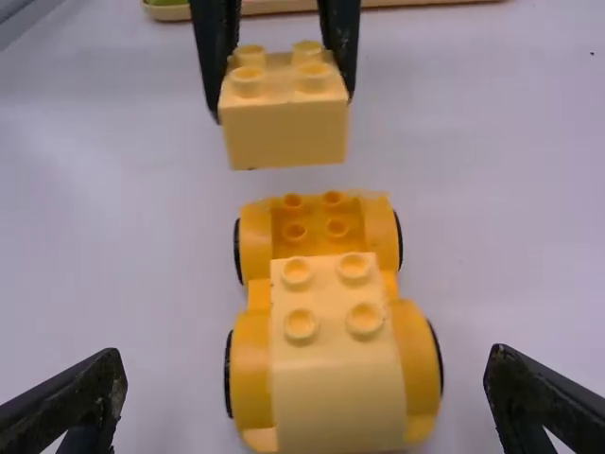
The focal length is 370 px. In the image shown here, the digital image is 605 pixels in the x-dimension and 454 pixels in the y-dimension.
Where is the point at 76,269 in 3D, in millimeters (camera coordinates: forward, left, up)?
(162, 100, -17)

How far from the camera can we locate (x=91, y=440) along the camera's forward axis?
0.267ft

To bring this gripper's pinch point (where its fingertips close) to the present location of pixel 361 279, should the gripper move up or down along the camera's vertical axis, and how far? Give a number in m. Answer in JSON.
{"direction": "up", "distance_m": 0.021}

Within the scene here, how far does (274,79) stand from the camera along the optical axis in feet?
0.319

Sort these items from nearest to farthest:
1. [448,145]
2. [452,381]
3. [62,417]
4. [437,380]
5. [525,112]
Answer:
[62,417]
[437,380]
[452,381]
[448,145]
[525,112]

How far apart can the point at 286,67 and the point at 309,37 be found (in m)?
0.251

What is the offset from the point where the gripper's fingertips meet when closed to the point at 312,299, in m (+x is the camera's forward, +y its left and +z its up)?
(0.007, -0.002, 0.016)

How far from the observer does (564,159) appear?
0.199m

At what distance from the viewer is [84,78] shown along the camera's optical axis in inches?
11.26

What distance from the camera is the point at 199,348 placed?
13.5 cm

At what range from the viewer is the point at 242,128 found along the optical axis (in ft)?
0.306

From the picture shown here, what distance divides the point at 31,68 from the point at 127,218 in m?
0.224

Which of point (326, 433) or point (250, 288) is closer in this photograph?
point (326, 433)

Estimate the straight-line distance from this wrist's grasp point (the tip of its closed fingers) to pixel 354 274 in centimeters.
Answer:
2.9

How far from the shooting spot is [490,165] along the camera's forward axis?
0.649 ft

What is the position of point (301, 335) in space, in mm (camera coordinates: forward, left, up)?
(92, 1, -26)

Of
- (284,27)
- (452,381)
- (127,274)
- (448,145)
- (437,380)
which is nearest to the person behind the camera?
(437,380)

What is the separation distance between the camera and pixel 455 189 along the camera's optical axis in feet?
0.611

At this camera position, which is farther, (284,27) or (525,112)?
(284,27)

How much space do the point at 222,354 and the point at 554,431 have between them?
10.0 centimetres

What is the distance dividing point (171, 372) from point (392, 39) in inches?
12.07

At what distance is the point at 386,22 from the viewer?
1.115 ft

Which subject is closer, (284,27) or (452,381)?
(452,381)

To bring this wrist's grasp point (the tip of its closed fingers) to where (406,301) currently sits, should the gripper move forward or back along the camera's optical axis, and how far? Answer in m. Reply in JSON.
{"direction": "forward", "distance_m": 0.018}

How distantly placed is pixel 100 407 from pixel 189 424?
4.1 centimetres

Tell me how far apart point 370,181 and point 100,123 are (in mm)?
181

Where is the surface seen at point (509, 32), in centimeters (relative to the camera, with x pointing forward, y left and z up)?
(31.5, -17.6, 17.0)
